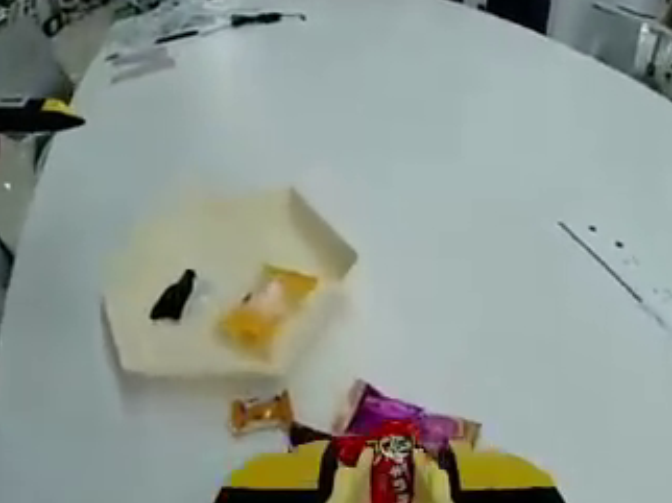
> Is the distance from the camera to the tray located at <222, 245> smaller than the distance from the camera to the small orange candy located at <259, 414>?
no
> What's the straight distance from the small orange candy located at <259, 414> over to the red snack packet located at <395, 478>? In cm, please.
17.4 cm
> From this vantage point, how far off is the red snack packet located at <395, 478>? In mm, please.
118 mm
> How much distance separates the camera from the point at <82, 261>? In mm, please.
403 mm
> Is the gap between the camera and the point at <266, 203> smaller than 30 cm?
no
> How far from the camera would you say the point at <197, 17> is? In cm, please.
112.5 cm
